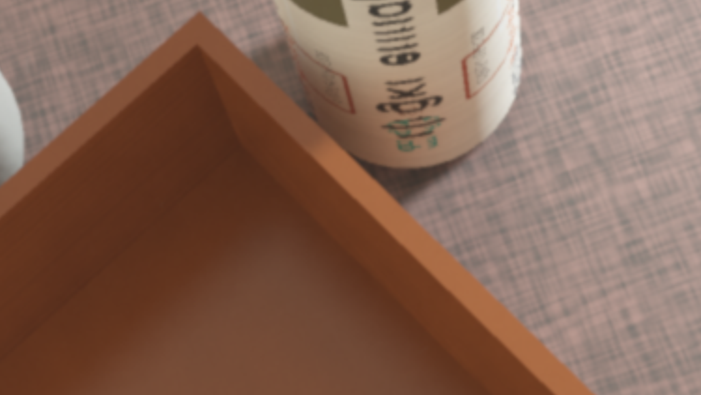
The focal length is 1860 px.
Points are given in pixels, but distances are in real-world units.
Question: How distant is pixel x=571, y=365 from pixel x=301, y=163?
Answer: Around 10.0cm

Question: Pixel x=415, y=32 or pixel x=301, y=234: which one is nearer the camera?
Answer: Pixel x=415, y=32

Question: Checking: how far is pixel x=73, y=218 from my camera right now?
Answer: Around 51.7cm

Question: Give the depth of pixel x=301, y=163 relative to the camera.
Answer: Around 50.3cm

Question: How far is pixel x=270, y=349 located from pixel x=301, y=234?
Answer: Around 3.6cm

